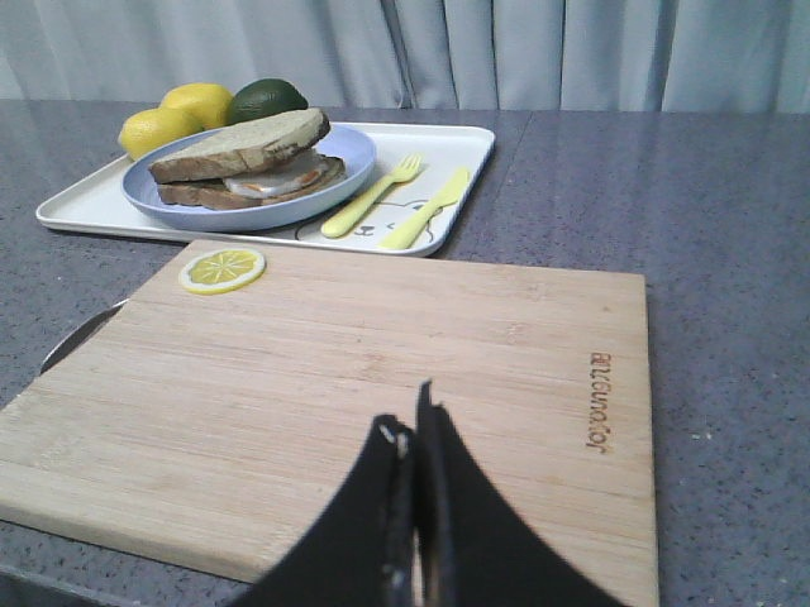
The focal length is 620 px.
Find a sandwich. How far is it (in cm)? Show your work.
Location: (255, 163)
Edge pixels: (158, 185), (314, 149)
Size in the image = √((314 - 158)² + (185 - 149)²) = 160 px
Actual size ≈ 13.8 cm
Distance = focal length · actual size / size in the image = 620 · 13.8 / 160 = 53.5 cm
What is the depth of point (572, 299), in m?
0.380
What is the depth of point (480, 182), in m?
0.576
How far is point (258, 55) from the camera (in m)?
0.803
